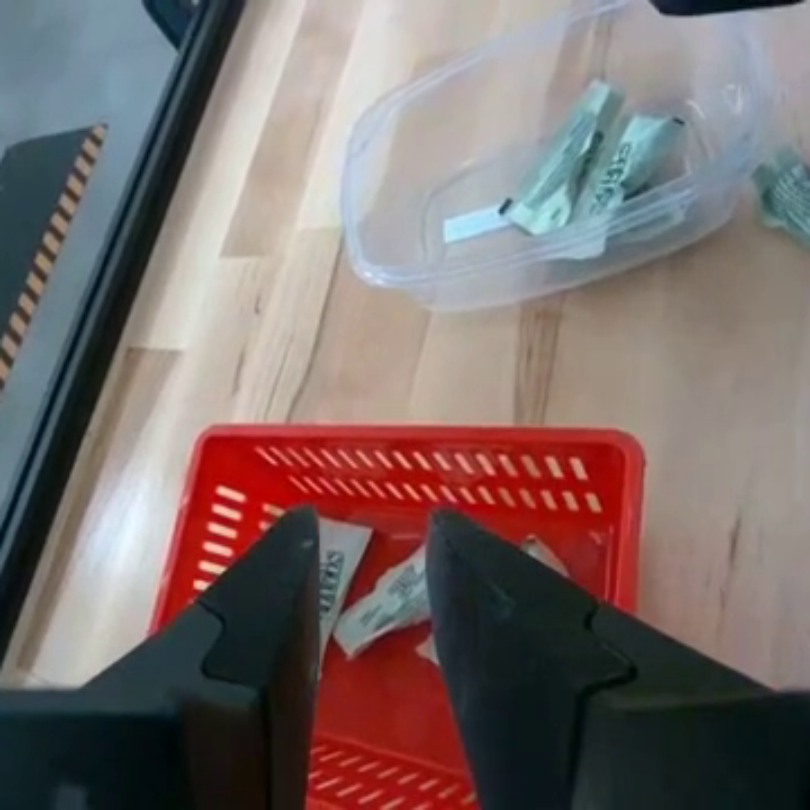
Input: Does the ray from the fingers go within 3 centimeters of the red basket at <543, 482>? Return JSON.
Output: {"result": false}
